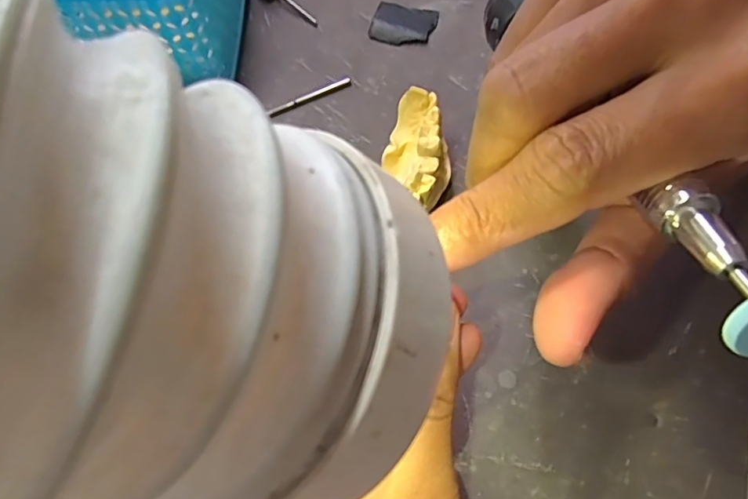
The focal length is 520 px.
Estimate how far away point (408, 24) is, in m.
0.27
